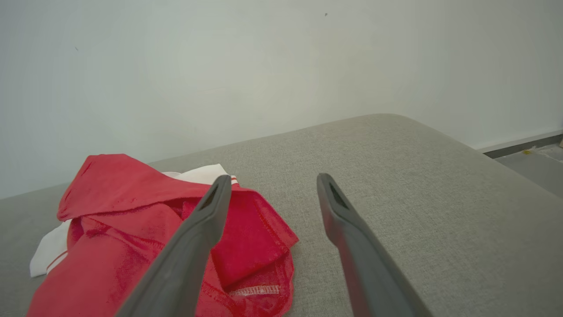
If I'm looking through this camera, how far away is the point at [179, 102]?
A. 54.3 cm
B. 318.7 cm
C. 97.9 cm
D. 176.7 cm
A.
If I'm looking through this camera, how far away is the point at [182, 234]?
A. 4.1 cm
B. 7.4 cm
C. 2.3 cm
B.
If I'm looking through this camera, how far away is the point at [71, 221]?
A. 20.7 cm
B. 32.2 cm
A.
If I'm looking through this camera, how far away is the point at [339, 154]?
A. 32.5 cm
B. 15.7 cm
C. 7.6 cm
A.
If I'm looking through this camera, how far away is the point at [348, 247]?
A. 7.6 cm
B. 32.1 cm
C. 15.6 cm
A.
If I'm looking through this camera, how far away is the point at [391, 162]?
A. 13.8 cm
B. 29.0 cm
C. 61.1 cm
B.
